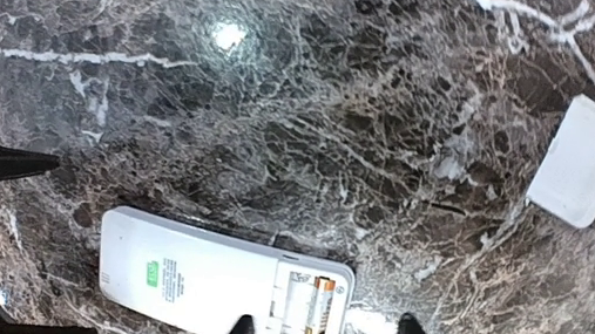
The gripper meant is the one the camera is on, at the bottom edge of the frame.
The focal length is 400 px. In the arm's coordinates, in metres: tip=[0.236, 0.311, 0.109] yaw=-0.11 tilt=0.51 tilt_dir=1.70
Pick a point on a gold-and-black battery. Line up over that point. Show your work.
Gold-and-black battery: pixel (326, 314)
Spot straight below the gripper: (353, 246)
Gap right in the image ≈ -0.012 m
Gap up in the image ≈ -0.030 m
Image right, in the arm's axes = (cos(yaw), sin(yaw)) = (cos(-0.11), sin(-0.11)) = (0.994, -0.110)
Image up, in the arm's axes = (-sin(yaw), cos(yaw)) = (0.110, 0.994)
Move = gap right × image right + gap up × image up = -0.012 × (0.994, -0.110) + (-0.030) × (0.110, 0.994) = (-0.015, -0.028) m
Target = tip + move = (0.236, 0.311) + (-0.015, -0.028) = (0.221, 0.283) m
Distance to move = √((-0.015)² + (-0.028)²) = 0.032 m
Lined up to begin with (within 0.02 m)? 0.032 ≥ 0.02, so no
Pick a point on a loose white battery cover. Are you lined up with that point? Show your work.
Loose white battery cover: pixel (580, 161)
Spot straight below the gripper: (353, 246)
Gap right in the image ≈ 0.110 m
Gap up in the image ≈ 0.039 m
Image right, in the arm's axes = (cos(yaw), sin(yaw)) = (cos(-0.11), sin(-0.11)) = (0.994, -0.110)
Image up, in the arm's axes = (-sin(yaw), cos(yaw)) = (0.110, 0.994)
Move = gap right × image right + gap up × image up = 0.110 × (0.994, -0.110) + 0.039 × (0.110, 0.994) = (0.114, 0.027) m
Target = tip + move = (0.236, 0.311) + (0.114, 0.027) = (0.350, 0.338) m
Distance to move = √(0.114² + 0.027²) = 0.117 m
Lined up (within 0.02 m)? 0.117 ≥ 0.02, so no
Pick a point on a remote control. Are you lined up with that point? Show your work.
Remote control: pixel (195, 283)
Spot straight below the gripper: (353, 246)
Gap right in the image ≈ -0.077 m
Gap up in the image ≈ -0.020 m
Image right, in the arm's axes = (cos(yaw), sin(yaw)) = (cos(-0.11), sin(-0.11)) = (0.994, -0.110)
Image up, in the arm's axes = (-sin(yaw), cos(yaw)) = (0.110, 0.994)
Move = gap right × image right + gap up × image up = -0.077 × (0.994, -0.110) + (-0.020) × (0.110, 0.994) = (-0.079, -0.011) m
Target = tip + move = (0.236, 0.311) + (-0.079, -0.011) = (0.157, 0.300) m
Distance to move = √((-0.079)² + (-0.011)²) = 0.080 m
Lined up (within 0.02 m)? 0.080 ≥ 0.02, so no
